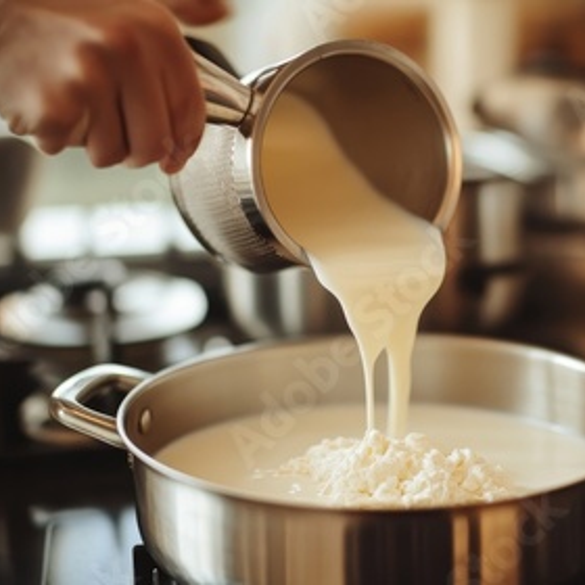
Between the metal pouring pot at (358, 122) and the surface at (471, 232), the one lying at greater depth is the surface at (471, 232).
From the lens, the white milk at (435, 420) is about one hundred twelve centimetres away.
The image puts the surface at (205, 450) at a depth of one hundred seven centimetres.
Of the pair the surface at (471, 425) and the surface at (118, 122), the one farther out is the surface at (471, 425).
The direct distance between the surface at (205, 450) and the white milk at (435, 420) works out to twelve centimetres.
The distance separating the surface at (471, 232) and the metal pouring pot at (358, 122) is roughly twenty-three centimetres.
